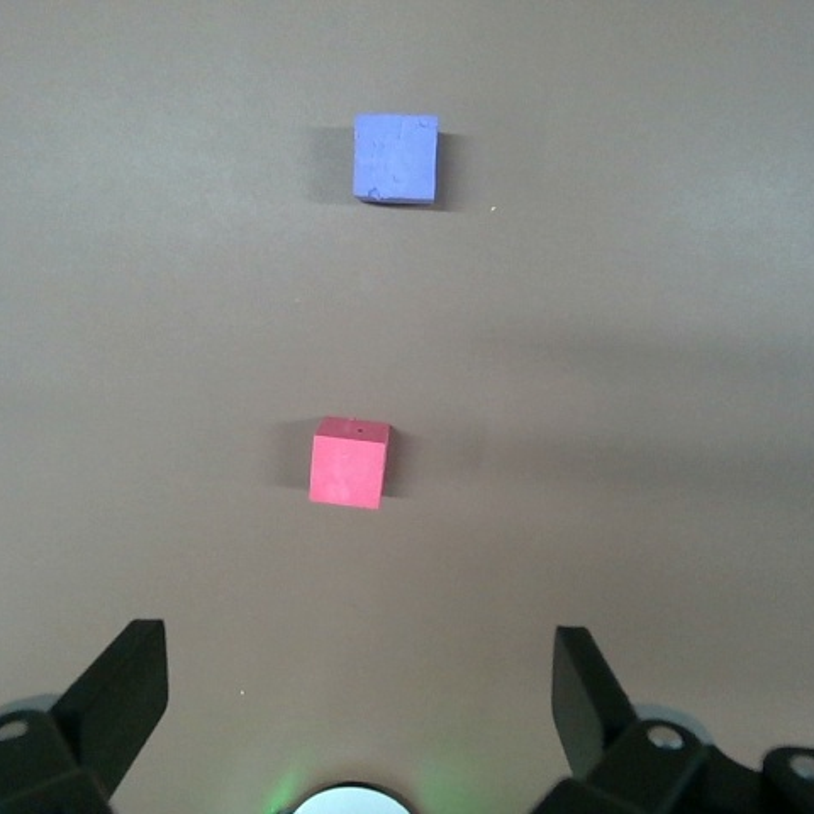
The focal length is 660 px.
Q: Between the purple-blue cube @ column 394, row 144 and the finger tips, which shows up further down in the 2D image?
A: the finger tips
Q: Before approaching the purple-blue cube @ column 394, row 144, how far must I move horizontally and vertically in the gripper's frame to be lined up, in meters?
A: 0.004 m right; 0.231 m up
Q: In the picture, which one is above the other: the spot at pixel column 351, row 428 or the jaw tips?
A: the spot at pixel column 351, row 428
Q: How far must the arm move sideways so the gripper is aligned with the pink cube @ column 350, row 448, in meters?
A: 0.033 m left
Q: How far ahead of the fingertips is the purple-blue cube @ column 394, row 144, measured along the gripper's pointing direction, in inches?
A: ~13.4 in
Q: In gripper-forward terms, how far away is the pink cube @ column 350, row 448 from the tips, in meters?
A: ~0.381 m
